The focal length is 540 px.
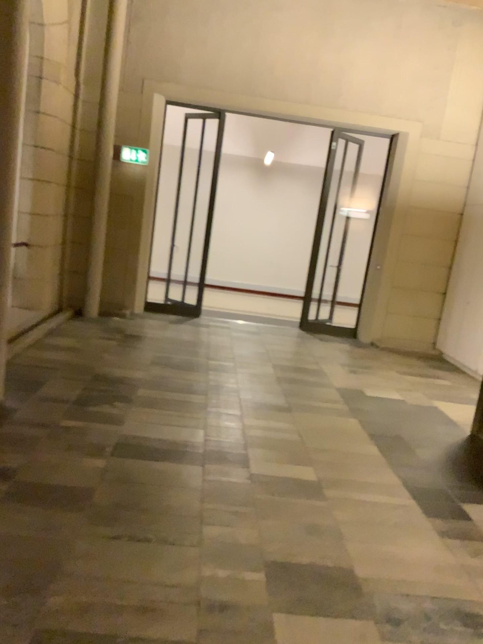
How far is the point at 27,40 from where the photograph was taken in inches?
147

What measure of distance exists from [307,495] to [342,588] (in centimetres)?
82

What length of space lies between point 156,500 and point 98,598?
794 mm

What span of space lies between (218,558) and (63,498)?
906 mm

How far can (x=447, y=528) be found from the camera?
3152 mm

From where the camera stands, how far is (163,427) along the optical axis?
395 cm

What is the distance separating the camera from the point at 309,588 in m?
2.45

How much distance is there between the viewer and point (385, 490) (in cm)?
351

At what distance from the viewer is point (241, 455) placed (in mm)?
3686

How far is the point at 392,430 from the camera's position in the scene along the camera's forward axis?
15.1 ft

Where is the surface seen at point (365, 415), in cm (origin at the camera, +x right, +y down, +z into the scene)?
(112, 90, 486)

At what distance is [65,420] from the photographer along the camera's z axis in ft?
12.6

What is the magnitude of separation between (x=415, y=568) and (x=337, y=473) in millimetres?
987

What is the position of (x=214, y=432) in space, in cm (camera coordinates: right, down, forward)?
(-20, 87, 400)

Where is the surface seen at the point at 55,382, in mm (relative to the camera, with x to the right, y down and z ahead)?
(-1554, 566, 4527)

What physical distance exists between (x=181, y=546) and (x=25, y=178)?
112 inches

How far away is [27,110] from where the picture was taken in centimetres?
392
